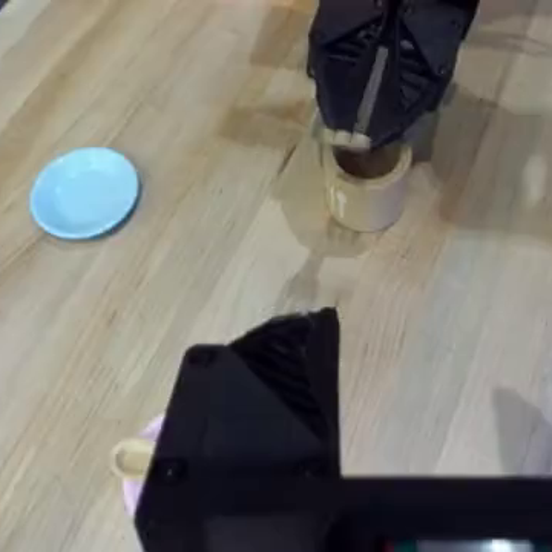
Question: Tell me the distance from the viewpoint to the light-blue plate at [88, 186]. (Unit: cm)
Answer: 42.4 centimeters

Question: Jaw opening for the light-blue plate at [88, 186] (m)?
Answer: 0.080 meters

